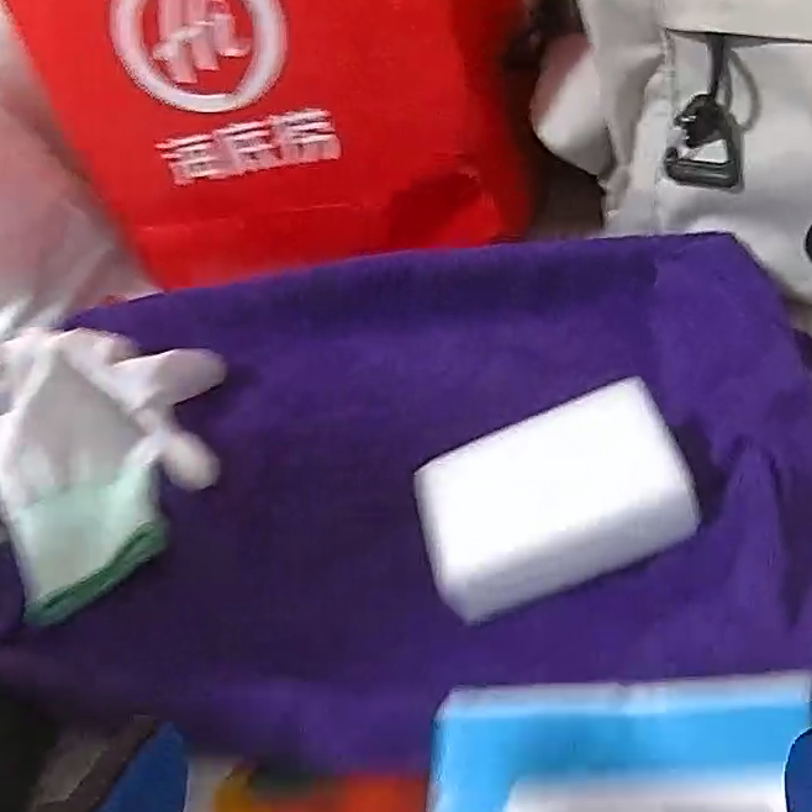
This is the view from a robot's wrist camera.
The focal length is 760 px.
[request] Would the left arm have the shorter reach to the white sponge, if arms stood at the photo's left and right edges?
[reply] No
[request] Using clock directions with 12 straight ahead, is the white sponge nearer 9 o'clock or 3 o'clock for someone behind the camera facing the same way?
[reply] 3 o'clock
